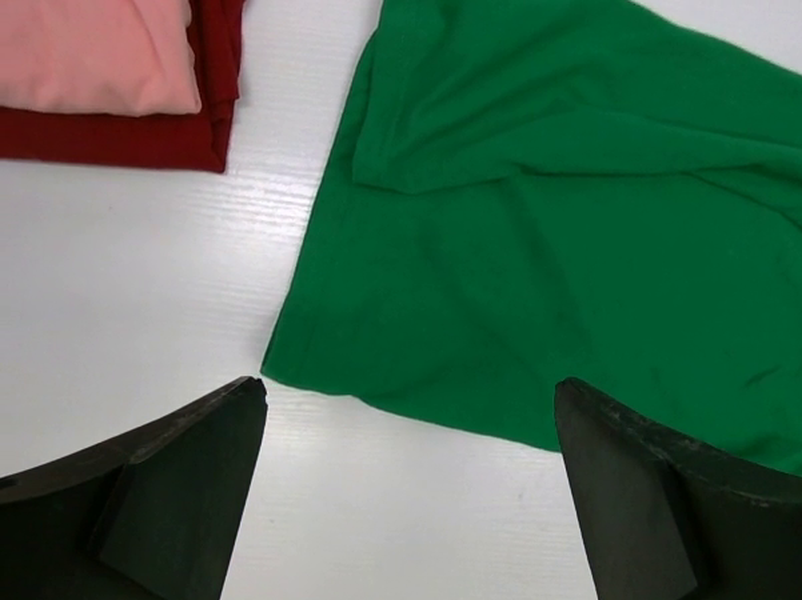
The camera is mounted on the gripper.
Q: After exchanging the two side halves of this picture, would the left half contain the part of the pink t-shirt at (x=75, y=56)?
A: no
Q: Suppose the image is mirrored so that its left and right trade places. Is the pink t-shirt at (x=75, y=56) then on the left or right side?
A: right
